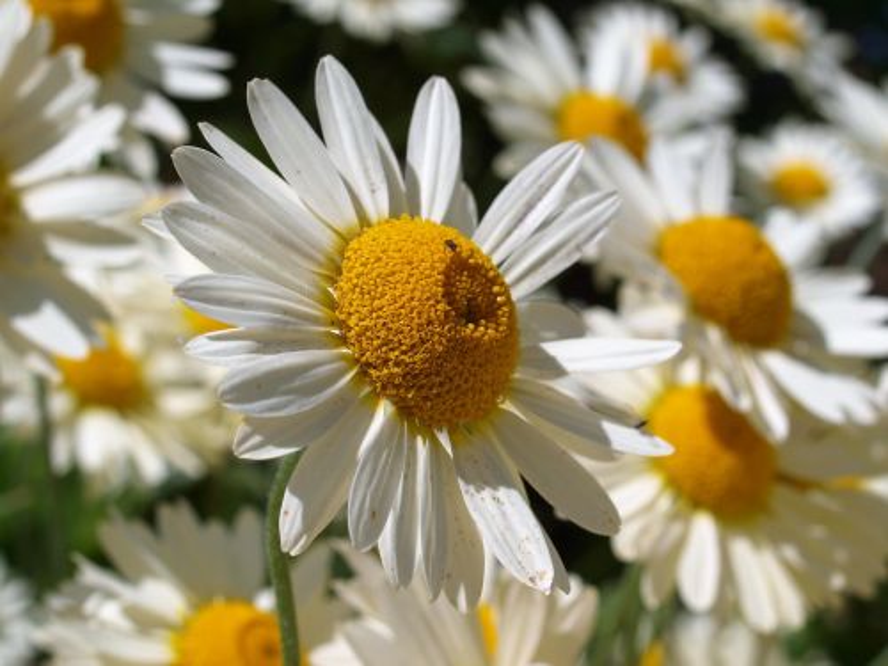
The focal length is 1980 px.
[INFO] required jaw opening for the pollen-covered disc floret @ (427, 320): 15 millimeters
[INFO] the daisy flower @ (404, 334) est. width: 40 millimeters
